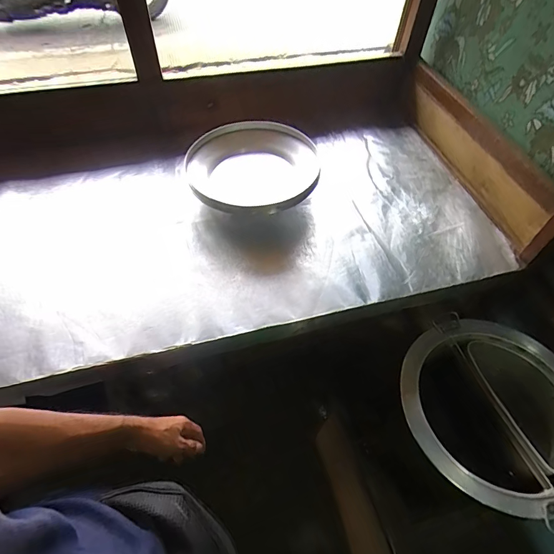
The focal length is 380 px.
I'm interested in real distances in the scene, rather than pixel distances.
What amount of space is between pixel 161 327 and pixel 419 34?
45.29 inches

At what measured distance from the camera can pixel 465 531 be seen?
0.996 metres

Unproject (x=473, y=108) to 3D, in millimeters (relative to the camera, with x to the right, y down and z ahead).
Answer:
(546, -470, 1044)

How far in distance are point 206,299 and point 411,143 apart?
840 mm

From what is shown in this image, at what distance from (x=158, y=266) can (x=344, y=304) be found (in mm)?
490

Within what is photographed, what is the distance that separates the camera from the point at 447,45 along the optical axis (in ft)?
3.711

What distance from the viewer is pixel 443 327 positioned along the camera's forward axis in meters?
0.926

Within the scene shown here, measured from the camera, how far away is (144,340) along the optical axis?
748mm

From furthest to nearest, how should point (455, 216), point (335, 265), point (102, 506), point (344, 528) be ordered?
point (344, 528) → point (455, 216) → point (335, 265) → point (102, 506)

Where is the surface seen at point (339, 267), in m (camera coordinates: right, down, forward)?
(0.142, -0.021, 0.861)

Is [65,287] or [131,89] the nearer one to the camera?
[65,287]

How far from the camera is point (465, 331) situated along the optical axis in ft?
3.056

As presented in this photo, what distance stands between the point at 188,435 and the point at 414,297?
0.550 metres

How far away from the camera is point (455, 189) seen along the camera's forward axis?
1067mm

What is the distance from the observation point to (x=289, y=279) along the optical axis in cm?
84.5

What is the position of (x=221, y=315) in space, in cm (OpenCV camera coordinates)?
(-11.5, 8.1, 78.4)

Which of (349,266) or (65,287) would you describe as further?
(65,287)

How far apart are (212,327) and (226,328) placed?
0.028 meters

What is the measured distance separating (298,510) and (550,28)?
1408mm

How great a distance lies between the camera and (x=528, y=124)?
2.930 ft

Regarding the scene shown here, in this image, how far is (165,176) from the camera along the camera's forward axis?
1111 mm

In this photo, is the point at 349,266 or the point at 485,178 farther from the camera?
the point at 485,178

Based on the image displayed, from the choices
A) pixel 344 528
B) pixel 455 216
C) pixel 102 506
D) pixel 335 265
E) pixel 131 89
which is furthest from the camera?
pixel 131 89
